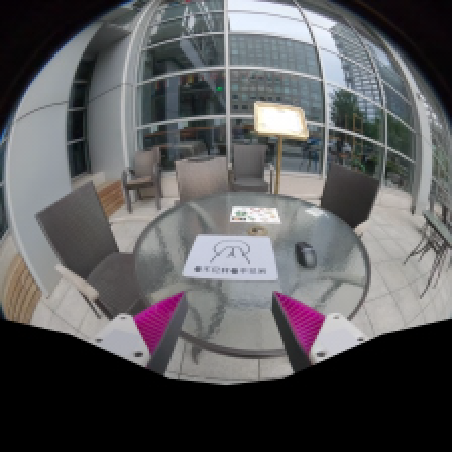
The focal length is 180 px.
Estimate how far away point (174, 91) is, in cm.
248.7
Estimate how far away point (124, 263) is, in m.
0.983
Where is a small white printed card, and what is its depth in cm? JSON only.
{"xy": [222, 257], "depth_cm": 54.6}
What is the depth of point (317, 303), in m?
0.374
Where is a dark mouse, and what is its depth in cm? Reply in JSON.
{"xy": [305, 253], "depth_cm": 49.4}
